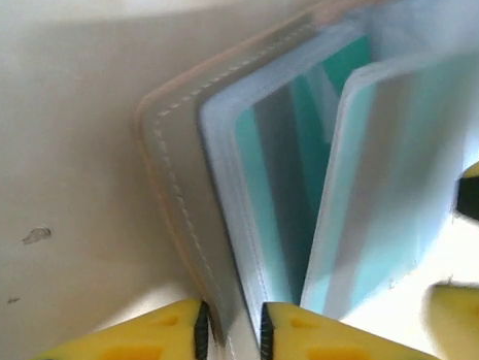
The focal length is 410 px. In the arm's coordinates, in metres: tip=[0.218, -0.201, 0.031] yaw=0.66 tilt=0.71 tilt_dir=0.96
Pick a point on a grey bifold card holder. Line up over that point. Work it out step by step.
Grey bifold card holder: pixel (306, 154)
Spot straight below the gripper: (214, 305)
Error right in the image ≈ 0.029 m
Error up in the image ≈ 0.034 m
Image right, in the arm's axes = (cos(yaw), sin(yaw)) = (cos(0.66), sin(0.66)) = (0.790, 0.613)
Image up, in the arm's axes = (-sin(yaw), cos(yaw)) = (-0.613, 0.790)
Move = error right × image right + error up × image up = 0.029 × (0.790, 0.613) + 0.034 × (-0.613, 0.790) = (0.002, 0.045) m
Goal = tip + move = (0.218, -0.201) + (0.002, 0.045) = (0.220, -0.156) m
Distance to move = √(0.002² + 0.045²) = 0.045 m
Lined up before moving (within 0.02 m)? 0.045 ≥ 0.02, so no
